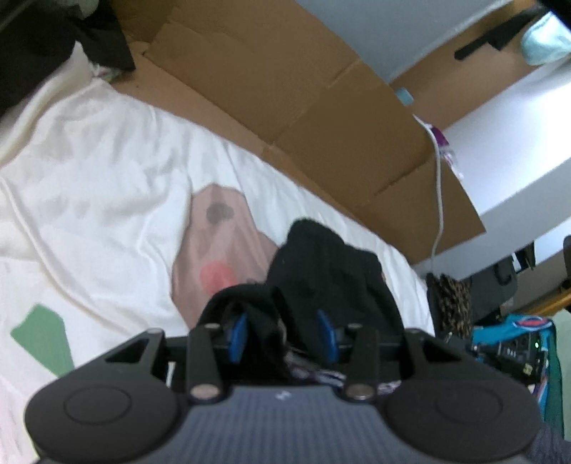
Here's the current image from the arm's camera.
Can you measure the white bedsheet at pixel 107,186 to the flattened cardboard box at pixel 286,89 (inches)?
roughly 12.2 in
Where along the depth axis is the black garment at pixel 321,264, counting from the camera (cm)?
roughly 27.9 cm
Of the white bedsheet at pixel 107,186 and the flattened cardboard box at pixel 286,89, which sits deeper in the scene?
the flattened cardboard box
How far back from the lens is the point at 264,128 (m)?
roughly 0.420 m
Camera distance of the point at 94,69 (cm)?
roughly 19.7 cm
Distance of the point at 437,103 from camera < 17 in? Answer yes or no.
no
